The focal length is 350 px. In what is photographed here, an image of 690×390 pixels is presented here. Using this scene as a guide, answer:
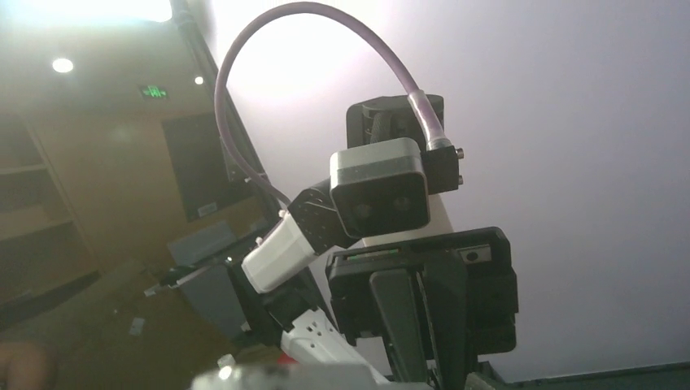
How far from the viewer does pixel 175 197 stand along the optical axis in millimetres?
769

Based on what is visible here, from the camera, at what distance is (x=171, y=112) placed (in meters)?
0.756

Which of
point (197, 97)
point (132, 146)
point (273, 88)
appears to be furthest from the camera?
point (132, 146)

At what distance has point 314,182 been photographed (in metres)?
0.709

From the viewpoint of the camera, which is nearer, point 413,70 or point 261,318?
point 261,318

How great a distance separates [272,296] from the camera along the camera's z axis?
470mm

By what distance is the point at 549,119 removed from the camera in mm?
545

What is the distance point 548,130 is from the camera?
0.550 metres

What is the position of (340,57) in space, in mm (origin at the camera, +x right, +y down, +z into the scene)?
(-1, -251, 635)

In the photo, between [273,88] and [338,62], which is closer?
[338,62]

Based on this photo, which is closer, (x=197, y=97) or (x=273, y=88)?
(x=273, y=88)

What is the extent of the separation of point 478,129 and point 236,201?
56.8 centimetres

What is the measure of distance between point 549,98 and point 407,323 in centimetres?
52.2

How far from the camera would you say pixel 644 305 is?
21.93 inches

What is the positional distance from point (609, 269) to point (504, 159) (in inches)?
9.54

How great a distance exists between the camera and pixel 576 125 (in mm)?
535

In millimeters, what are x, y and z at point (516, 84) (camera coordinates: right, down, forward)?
(276, -175, 550)

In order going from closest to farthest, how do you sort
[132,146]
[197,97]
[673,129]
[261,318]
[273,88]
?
[261,318] → [673,129] → [273,88] → [197,97] → [132,146]

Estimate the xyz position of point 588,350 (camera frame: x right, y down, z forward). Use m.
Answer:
(0.427, 0.267, 0.601)

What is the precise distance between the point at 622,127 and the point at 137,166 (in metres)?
1.155

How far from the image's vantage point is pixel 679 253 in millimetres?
525

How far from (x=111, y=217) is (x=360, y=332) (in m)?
1.248

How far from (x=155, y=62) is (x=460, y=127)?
0.690 meters
